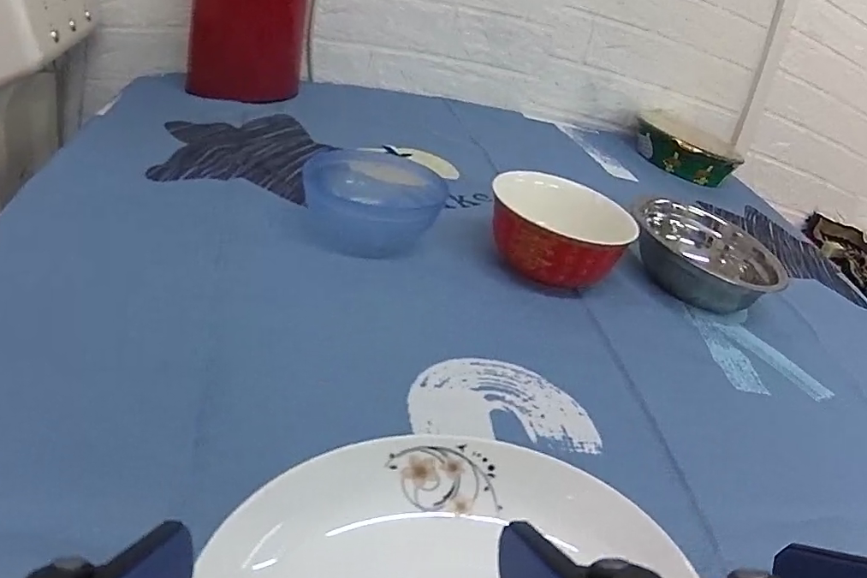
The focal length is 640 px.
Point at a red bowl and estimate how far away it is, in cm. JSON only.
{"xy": [562, 237], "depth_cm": 37.8}
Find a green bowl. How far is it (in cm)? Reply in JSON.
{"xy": [686, 151], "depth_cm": 70.3}
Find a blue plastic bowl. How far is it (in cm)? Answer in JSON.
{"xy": [374, 211], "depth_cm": 38.2}
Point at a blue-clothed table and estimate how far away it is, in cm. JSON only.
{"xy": [96, 366], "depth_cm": 29.9}
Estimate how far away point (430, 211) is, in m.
0.401
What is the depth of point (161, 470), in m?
0.259
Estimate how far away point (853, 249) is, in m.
0.949
